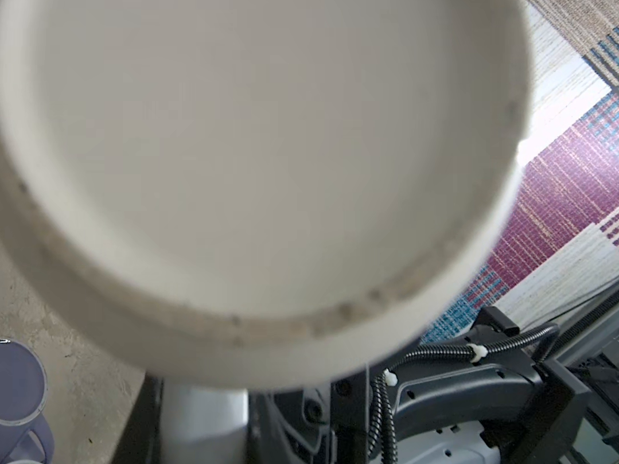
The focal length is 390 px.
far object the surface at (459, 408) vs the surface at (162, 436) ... the surface at (459, 408)
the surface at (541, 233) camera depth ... 752 millimetres
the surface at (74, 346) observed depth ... 486 millimetres
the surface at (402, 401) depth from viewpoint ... 347 millimetres
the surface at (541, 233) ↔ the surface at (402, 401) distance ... 519 millimetres
